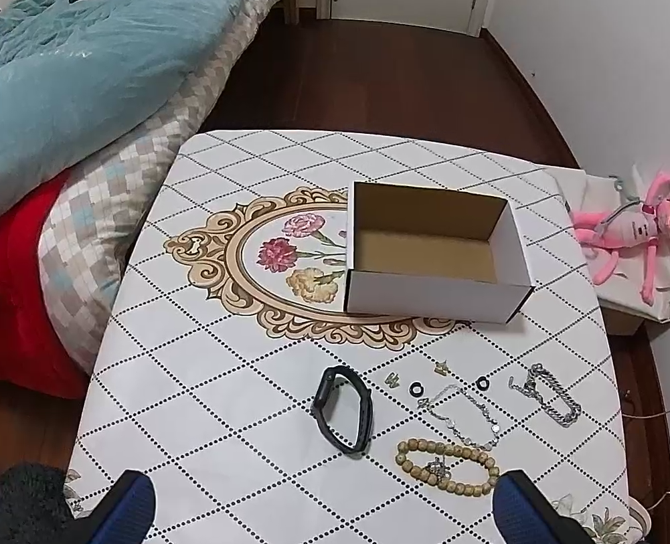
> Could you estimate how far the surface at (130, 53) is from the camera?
Around 20.0 inches.
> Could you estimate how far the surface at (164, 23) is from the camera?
Around 22.7 inches.
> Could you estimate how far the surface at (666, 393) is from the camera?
Around 28.2 inches.
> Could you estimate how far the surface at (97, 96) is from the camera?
Around 18.2 inches.
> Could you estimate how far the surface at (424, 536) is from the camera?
Around 11.1 inches.
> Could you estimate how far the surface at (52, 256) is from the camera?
Around 16.2 inches.
